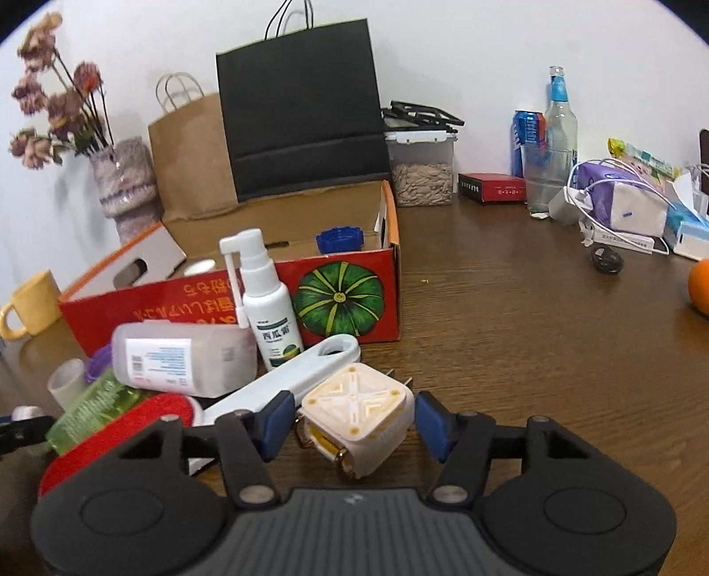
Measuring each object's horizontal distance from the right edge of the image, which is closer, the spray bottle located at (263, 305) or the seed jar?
The seed jar.

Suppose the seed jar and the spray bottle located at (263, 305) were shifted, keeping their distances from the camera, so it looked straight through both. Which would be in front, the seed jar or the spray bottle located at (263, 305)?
The spray bottle.

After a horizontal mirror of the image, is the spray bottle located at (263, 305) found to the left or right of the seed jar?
Right.

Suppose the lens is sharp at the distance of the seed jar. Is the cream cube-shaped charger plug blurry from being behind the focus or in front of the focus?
In front of the focus.

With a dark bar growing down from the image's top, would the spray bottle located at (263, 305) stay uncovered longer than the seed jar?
Yes.

